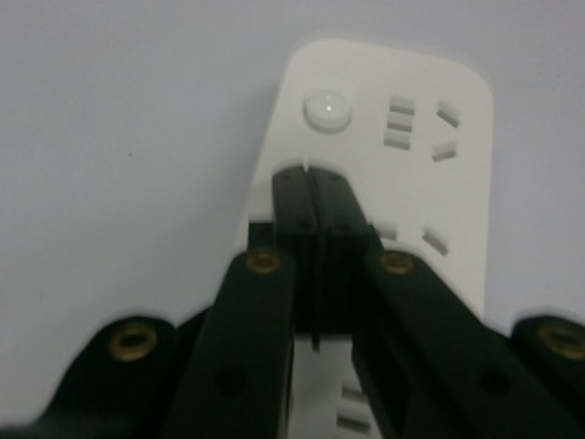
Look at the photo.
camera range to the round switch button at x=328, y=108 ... 12.6cm
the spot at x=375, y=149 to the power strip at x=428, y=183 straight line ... 1.9cm
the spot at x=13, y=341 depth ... 12.5cm
